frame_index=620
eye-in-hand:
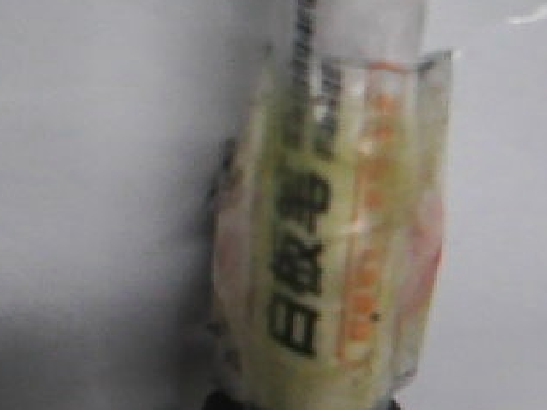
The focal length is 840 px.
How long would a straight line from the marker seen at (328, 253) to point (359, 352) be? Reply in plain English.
Around 1.3 cm, point to point.
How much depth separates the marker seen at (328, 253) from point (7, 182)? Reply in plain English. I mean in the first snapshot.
Point (7, 182) sits 2.9 cm further back.
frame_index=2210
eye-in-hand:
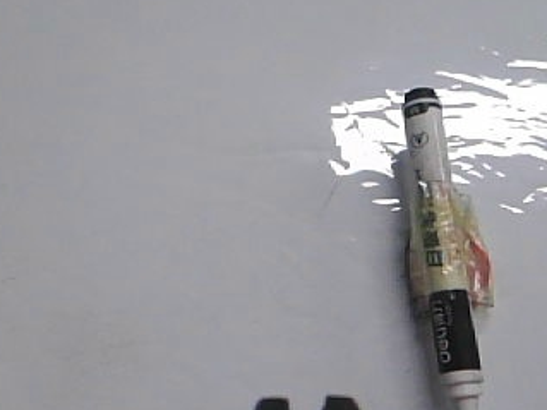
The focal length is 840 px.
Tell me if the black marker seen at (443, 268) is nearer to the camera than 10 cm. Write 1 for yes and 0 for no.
0
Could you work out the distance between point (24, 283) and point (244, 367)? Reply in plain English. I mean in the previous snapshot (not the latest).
approx 4.0 cm
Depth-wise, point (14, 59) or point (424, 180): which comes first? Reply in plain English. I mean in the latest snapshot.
Should be point (424, 180).
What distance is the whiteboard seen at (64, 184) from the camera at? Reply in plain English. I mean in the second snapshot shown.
The camera is 34.2 cm from the whiteboard seen at (64, 184).
